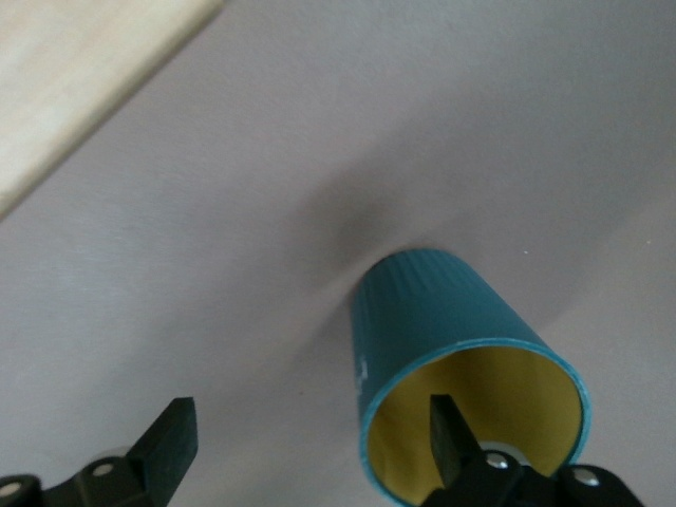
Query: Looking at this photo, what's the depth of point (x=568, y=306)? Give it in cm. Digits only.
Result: 22.9
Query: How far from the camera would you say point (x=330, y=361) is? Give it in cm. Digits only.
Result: 23.8
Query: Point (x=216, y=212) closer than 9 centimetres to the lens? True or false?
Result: False.
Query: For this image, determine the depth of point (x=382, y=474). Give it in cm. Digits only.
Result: 15.5
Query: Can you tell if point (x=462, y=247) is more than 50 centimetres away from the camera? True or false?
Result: False.
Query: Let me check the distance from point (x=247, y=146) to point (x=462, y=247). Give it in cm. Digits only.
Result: 12.1
